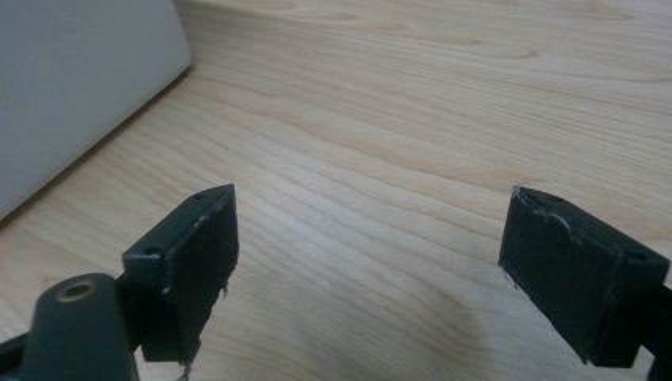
The camera is separated from the spot at pixel 57,96 by 14.4 centimetres.
The camera is separated from the spot at pixel 628,153 by 15.1 centimetres.
The camera is separated from the spot at pixel 284,80 by 19.9 centimetres.
